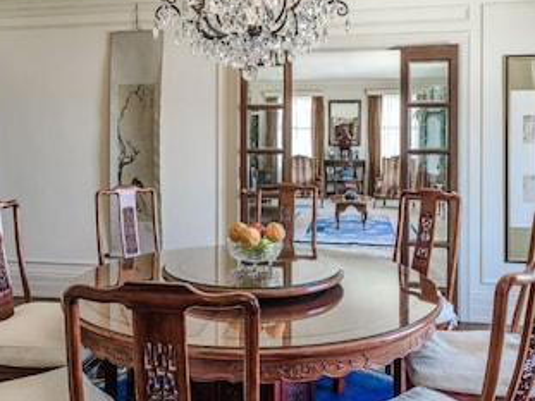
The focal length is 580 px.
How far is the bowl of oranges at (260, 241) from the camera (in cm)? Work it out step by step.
Edge pixels: (228, 238), (285, 238)
Physical span ≈ 23.4 cm
Span in the image = 285 - 228 = 57 px
Distance = focal length × physical span / span in the image = 580 × 23.4 / 57 = 238.1 cm
